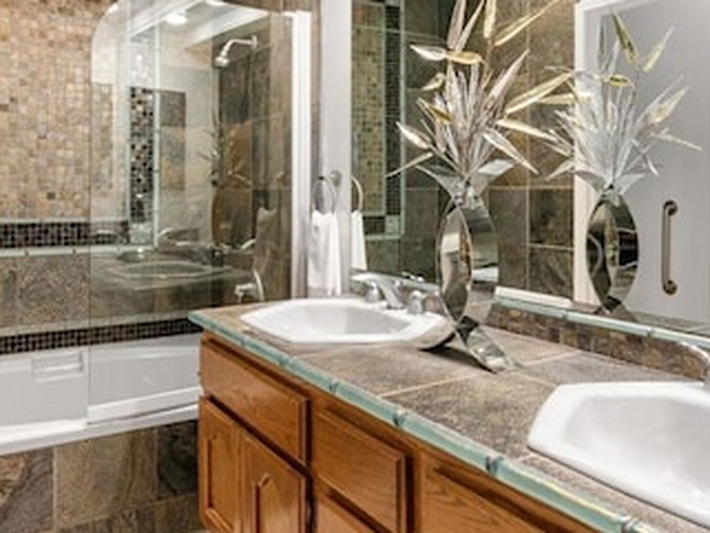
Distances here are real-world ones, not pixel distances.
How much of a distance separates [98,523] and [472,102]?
5.96ft

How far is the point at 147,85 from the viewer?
236cm

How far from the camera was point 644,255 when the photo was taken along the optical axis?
1.41m

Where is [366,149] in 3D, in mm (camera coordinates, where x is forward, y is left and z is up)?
(2199, -36, 415)

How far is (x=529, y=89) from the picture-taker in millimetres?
1553

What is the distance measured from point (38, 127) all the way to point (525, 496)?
2677mm

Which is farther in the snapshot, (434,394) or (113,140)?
(113,140)

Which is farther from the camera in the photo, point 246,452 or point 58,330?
point 58,330

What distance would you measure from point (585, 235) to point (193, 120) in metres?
1.55

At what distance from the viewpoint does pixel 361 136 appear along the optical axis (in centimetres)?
221

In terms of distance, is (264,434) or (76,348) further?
(76,348)

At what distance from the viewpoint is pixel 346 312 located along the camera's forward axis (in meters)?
2.04

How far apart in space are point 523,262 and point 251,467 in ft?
2.86

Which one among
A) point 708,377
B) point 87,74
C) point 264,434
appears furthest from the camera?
point 87,74

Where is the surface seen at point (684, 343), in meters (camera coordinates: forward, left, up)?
(1.26, -0.62, -0.14)

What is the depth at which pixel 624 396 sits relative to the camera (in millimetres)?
1138

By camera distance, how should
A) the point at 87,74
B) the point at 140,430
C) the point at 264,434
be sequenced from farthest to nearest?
the point at 87,74
the point at 140,430
the point at 264,434

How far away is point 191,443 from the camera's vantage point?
2.37m

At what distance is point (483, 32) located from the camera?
165 centimetres

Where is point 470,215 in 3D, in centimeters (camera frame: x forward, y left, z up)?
(147, -26, 12)

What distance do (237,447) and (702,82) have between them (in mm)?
1405

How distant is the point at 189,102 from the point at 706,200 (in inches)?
71.1

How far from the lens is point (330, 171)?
2308 millimetres
